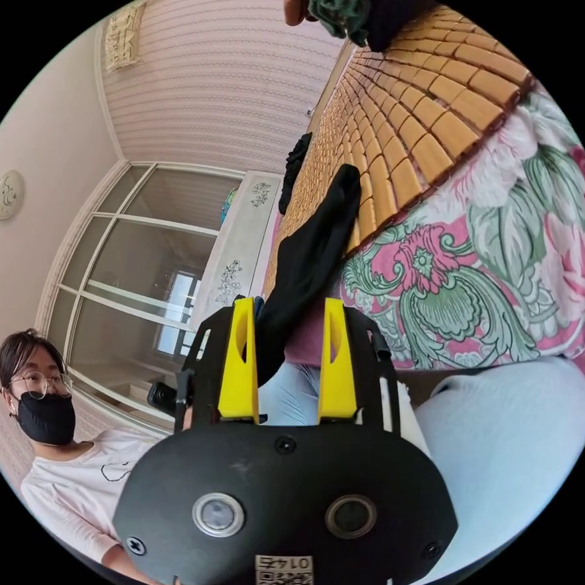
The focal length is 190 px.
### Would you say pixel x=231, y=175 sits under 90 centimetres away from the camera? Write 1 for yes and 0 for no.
0

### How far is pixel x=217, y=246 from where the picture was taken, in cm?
183.2 centimetres.

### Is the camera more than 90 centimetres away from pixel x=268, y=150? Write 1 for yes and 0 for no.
1

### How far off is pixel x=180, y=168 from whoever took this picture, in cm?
199.2 centimetres.

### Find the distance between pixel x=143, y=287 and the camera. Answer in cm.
164.8 centimetres.

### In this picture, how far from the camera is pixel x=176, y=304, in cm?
171.7 centimetres.

